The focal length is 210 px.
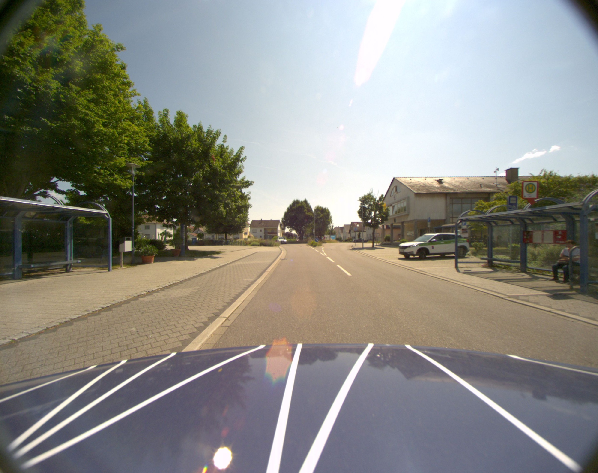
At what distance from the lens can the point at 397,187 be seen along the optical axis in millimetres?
36410

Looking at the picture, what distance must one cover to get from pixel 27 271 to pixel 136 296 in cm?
437

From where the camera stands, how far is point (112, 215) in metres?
16.1

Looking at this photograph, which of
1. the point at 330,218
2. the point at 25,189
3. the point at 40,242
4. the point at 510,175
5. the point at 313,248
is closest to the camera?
the point at 25,189

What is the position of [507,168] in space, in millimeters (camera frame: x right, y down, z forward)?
(32024, -10788, 32396)

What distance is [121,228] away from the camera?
1817 centimetres

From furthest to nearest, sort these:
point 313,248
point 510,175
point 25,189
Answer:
point 510,175 → point 313,248 → point 25,189

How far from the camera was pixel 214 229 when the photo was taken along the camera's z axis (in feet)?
132

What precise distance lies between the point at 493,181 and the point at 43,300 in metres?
45.3

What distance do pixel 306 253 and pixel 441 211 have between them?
70.1 ft

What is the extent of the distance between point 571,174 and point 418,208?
630 inches

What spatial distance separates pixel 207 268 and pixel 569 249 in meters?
13.3

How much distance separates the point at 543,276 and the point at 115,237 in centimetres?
2421

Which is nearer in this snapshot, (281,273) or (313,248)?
(281,273)

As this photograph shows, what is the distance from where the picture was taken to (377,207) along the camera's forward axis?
28.3 m

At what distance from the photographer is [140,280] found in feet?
23.6

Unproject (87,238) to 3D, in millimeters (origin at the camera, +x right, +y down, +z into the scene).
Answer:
(-14406, -50, 14228)

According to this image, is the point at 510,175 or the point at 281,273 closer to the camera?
the point at 281,273

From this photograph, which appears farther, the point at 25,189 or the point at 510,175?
the point at 510,175

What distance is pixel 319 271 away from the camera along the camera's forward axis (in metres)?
9.66

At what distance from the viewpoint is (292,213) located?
50.0 meters

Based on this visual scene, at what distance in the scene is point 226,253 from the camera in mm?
17676

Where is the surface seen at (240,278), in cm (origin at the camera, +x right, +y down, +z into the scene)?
(-234, 156, 826)
